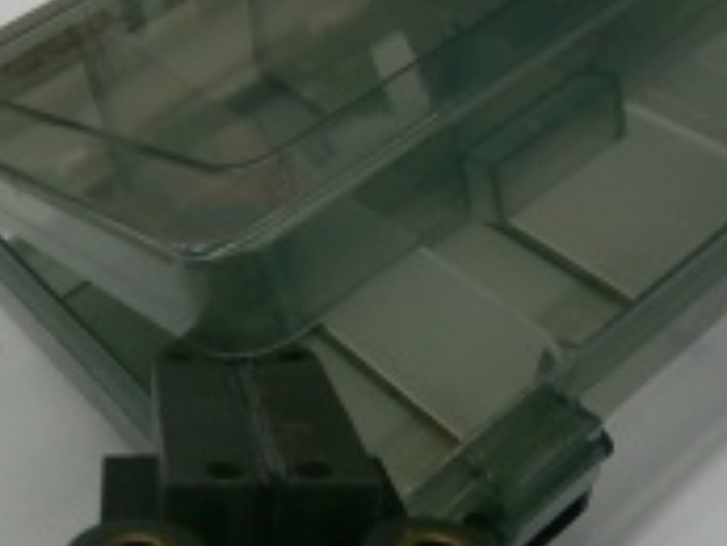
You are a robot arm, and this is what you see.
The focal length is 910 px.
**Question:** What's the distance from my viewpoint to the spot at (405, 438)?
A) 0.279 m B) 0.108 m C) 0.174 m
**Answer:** C

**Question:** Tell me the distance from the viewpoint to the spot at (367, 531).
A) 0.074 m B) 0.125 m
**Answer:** A

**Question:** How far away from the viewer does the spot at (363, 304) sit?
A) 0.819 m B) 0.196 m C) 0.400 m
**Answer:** B

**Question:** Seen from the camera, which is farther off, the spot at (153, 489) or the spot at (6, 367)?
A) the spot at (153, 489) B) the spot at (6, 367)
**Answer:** B

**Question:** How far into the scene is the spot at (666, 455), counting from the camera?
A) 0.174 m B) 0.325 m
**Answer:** A

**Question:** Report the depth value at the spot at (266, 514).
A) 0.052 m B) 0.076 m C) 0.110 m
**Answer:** B

